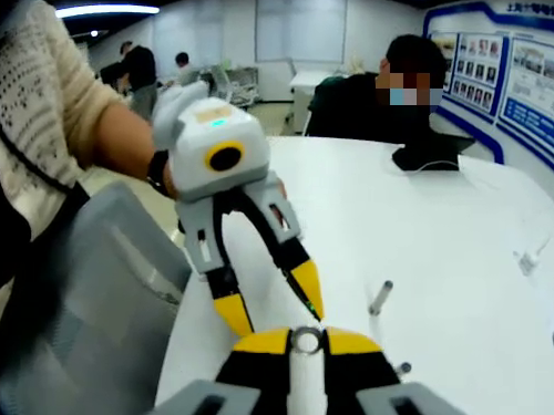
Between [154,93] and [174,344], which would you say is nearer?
[174,344]

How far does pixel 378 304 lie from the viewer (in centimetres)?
22.7

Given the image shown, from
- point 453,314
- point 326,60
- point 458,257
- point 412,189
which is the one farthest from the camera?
point 326,60

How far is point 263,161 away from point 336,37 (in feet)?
14.455

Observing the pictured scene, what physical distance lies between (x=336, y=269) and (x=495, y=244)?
13.49 inches

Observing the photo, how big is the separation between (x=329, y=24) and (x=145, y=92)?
3179 mm

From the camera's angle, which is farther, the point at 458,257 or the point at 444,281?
the point at 458,257

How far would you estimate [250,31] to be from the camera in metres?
3.288

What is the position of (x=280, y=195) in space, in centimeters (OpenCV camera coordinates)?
(0.3, -1.0, 19.5)

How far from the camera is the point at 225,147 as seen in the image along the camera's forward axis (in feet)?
0.462

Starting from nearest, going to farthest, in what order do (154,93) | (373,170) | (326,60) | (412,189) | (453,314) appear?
(453,314) → (412,189) → (373,170) → (154,93) → (326,60)

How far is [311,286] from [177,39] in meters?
4.907

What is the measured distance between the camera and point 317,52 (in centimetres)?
344.7

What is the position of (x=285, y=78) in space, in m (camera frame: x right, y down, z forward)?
(0.084, -2.394, 3.839)

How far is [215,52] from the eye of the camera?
11.464 ft

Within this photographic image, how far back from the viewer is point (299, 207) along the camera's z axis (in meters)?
0.412

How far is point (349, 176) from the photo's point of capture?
49.8 cm

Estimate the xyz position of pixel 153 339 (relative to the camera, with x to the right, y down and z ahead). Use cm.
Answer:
(-18.2, 17.9, 25.7)

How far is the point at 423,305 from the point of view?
0.236 metres

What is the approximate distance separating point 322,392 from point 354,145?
62.4 centimetres

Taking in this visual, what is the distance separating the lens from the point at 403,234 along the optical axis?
1.133ft

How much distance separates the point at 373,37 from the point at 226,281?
4632 millimetres

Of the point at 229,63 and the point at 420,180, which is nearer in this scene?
the point at 420,180
